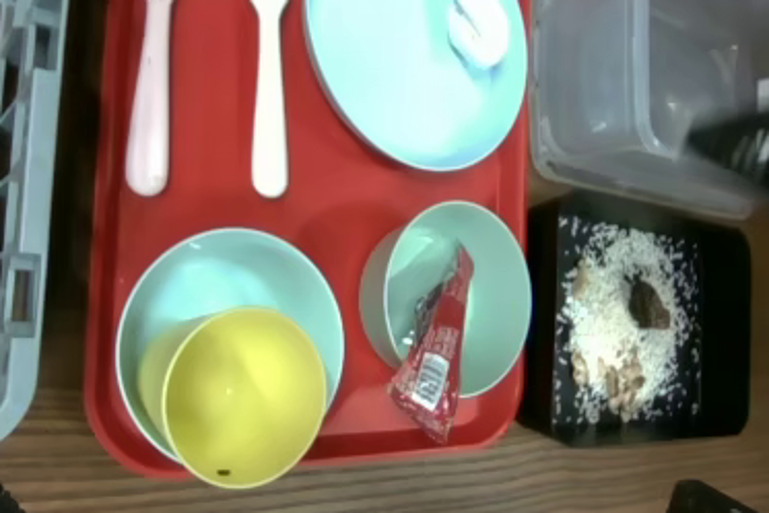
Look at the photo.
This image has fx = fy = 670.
> From the camera's point of view, is the red tray or the cup at 233,382 farther away?
The more distant is the red tray.
> What does the cup at 233,382 measure across?
Around 74 millimetres across.
> Measure the cup at 233,382 to the red tray at 353,196, straight line.
~166 millimetres
